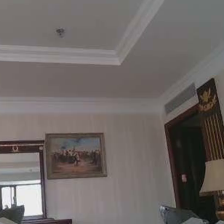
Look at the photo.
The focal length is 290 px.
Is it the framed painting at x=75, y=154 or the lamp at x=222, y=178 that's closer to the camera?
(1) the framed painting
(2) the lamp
2
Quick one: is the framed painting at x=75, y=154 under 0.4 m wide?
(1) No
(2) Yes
1
